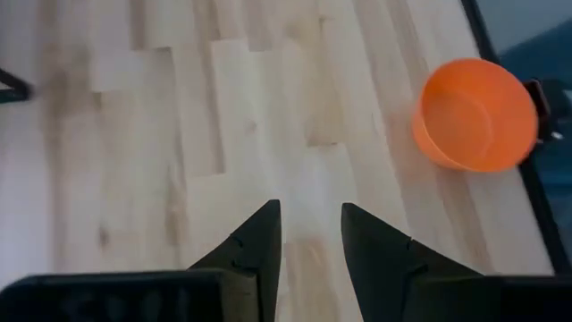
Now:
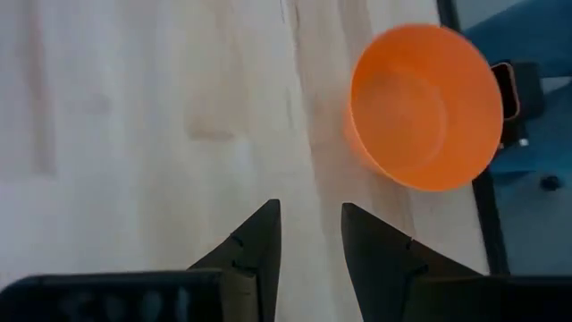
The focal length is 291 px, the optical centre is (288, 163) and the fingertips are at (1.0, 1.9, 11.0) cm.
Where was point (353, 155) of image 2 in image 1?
[421, 154]
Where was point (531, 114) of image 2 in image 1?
[560, 114]
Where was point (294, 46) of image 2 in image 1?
[372, 82]
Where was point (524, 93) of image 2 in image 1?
[551, 100]
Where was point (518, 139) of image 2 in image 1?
[553, 134]
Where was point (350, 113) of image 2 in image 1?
[421, 121]
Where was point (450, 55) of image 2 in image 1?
[490, 78]
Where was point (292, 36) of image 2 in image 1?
[370, 75]
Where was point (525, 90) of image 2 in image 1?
[552, 98]
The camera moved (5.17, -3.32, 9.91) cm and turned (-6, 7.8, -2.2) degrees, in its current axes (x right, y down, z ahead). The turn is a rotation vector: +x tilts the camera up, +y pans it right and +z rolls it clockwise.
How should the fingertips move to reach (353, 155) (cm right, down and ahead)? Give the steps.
In image 1: (421, 154)
Lens distortion: small
Without the rotation = (421, 154) rotated by (6, -7.8, 2.2) degrees = (377, 129)
Disparity in y = 129 - 155 = -26 px
Pixels from centre = 129 - 163 = -34 px
Depth = (focal length · move down - pixels from centre · move ahead) / disparity = (291 · (-3.32) - (-34) · 9.91) / (-26) = (-966.12 - (-336.94)) / (-26) = -629.18 / (-26) = 24.2 cm
Right of the camera = (x - centre x) · depth / focal length = (353 - 288) · 24.2 / 291 = 5.4 cm
Down from the camera = (y - centre y) · depth / focal length = (155 - 163) · 24.2 / 291 = -0.7 cm
From the fingertips = (right, down, depth) - fingertips = (5.4, -0.7, 24.2) - (1.0, 1.9, 11.0) = (4.4, -2.6, 13.2) cm
Would closing now pinch that exact spot? no
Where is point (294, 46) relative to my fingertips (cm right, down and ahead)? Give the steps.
In image 1: (372, 82)
Lens distortion: small
Without the rotation = (372, 82) rotated by (6, -7.8, 2.2) degrees = (336, 54)
Disparity in x = 336 - 294 = 42 px
Pixels from centre = 336 - 288 = 48 px
Depth = (focal length · move right - pixels from centre · move ahead) / disparity = (291 · 5.17 - 48 · 9.91) / 42 = (1504.47 - 475.68) / 42 = 1028.79 / 42 = 24.5 cm
Right of the camera = (x - centre x) · depth / focal length = (294 - 288) · 24.5 / 291 = 0.5 cm
Down from the camera = (y - centre y) · depth / focal length = (46 - 163) · 24.5 / 291 = -9.9 cm
From the fingertips = (right, down, depth) - fingertips = (0.5, -9.9, 24.5) - (1.0, 1.9, 11.0) = (-0.5, -11.8, 13.5) cm
Would closing now pinch that exact spot? no
